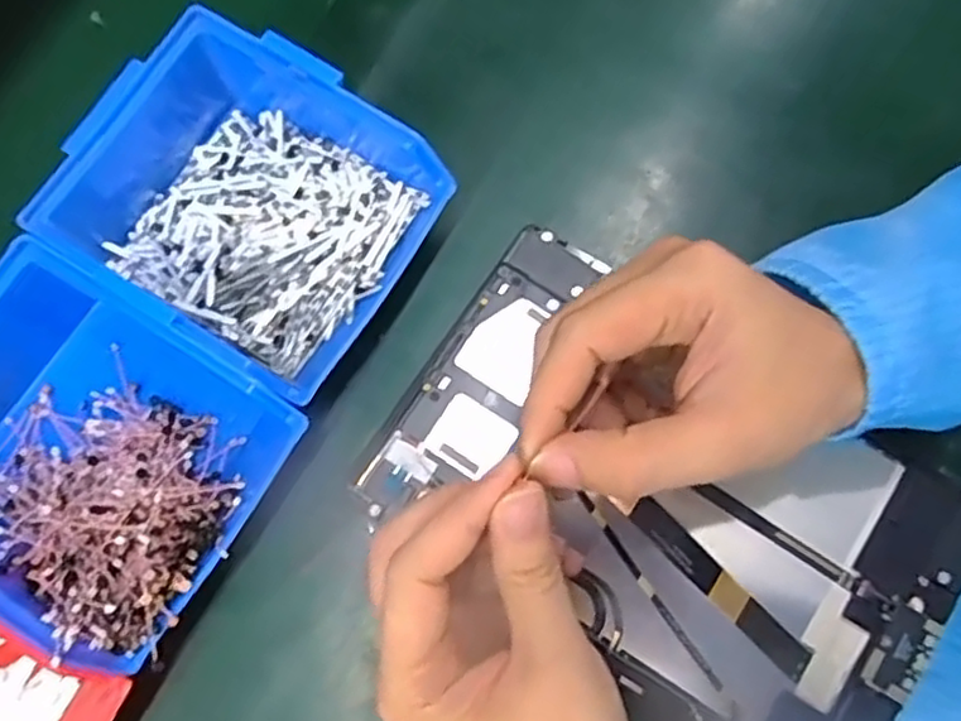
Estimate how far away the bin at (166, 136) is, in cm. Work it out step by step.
Endpoints: (102, 97), (387, 296)
True size ≈ 15.6 cm
Apparent size = √((387 - 102)² + (296 - 97)²) = 348 px
Focal length ≈ 800 px
Depth = focal length · true size / apparent size = 800 · 15.6 / 348 = 35.9 cm
